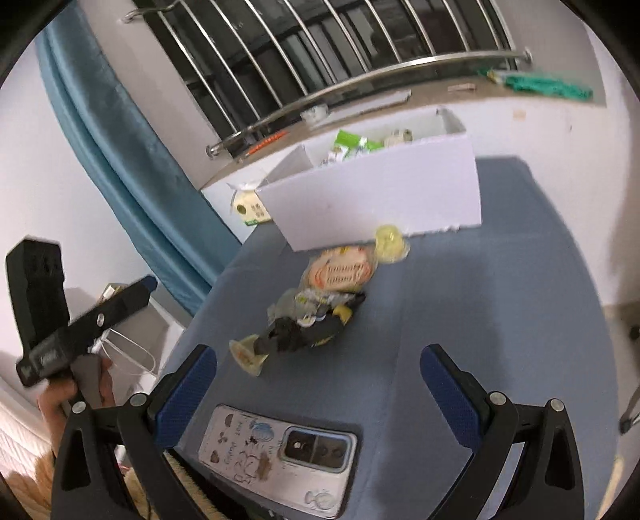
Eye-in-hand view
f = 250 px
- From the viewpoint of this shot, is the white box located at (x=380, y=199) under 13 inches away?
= Yes
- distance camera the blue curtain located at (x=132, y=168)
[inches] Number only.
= 20
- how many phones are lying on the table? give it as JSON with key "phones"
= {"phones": 1}
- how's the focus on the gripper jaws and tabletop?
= mostly sharp, slightly soft
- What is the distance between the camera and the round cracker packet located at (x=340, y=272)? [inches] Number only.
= 11
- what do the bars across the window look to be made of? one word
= Metal
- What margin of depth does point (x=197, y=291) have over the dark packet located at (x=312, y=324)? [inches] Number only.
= 24
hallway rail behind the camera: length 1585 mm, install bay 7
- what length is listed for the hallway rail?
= 1585 mm
